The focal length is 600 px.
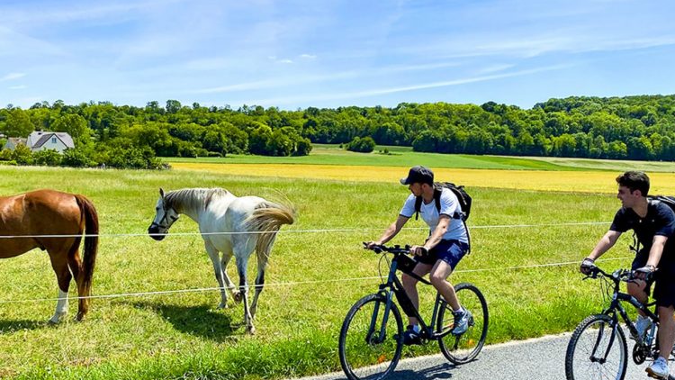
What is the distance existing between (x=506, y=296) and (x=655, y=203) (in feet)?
17.1

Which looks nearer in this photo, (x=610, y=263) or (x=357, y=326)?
(x=357, y=326)

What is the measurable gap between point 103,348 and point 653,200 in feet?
19.5

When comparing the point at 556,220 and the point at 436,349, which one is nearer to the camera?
the point at 436,349

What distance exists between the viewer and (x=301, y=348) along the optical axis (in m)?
6.11

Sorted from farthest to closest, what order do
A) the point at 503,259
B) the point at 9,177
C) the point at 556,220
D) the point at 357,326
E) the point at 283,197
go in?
1. the point at 9,177
2. the point at 556,220
3. the point at 503,259
4. the point at 283,197
5. the point at 357,326

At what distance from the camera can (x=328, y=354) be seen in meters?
6.13

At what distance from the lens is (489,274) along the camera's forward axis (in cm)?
1245

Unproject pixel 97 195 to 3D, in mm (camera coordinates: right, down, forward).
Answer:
(-12399, 308, 30160)

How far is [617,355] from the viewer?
5.42 m

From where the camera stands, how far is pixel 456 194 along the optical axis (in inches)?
247

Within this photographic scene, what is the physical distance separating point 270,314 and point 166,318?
1.46 m

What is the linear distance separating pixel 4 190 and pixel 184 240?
21.8m

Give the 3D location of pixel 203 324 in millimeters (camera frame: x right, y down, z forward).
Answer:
(-1808, 1820, 7950)

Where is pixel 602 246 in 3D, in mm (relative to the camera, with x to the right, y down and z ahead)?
(2456, 525, 5671)

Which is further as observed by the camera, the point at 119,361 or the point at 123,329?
the point at 123,329

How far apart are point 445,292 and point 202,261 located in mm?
8082

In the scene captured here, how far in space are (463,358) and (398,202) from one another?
2535 centimetres

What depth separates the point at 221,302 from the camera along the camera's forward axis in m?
8.86

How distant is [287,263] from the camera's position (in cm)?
1316

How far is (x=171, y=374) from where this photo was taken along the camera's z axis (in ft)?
17.7

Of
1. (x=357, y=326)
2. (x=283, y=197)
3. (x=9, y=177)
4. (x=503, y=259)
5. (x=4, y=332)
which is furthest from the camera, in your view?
(x=9, y=177)

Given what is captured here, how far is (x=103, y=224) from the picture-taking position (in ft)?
64.9
